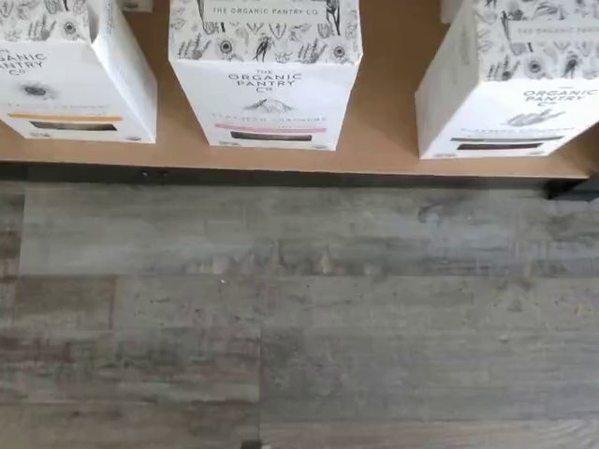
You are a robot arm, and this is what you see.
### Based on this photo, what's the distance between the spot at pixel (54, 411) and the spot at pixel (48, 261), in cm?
15 centimeters

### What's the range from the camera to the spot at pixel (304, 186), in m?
0.60 meters

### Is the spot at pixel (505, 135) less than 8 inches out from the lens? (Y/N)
N

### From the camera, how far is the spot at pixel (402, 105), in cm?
54 centimeters

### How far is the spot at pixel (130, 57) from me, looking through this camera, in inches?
17 inches

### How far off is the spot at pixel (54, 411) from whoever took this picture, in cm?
55 centimeters

